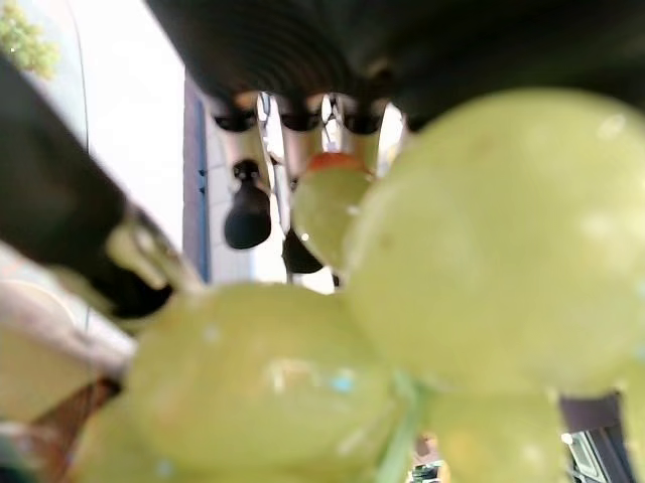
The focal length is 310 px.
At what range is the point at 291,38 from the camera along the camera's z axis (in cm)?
5.9

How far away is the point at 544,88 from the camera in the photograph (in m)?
0.050

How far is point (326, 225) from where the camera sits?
3.53 inches

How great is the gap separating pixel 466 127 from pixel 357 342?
4.4 centimetres

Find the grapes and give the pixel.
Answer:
(442, 242)

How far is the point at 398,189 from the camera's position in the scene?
0.218 feet

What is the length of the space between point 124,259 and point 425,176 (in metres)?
0.066

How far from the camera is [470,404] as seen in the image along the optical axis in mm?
61

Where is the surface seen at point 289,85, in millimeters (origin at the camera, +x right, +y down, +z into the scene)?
(-10, -40, 73)

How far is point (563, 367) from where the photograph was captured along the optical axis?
0.060 metres

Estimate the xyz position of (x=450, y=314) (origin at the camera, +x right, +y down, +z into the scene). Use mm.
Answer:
(21, 10, 57)

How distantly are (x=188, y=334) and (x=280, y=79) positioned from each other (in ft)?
0.191

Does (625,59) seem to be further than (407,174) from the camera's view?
No

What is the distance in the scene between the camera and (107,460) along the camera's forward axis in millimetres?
43

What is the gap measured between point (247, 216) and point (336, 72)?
0.184 ft

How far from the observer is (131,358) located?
61mm

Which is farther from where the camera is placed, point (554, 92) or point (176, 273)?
point (176, 273)
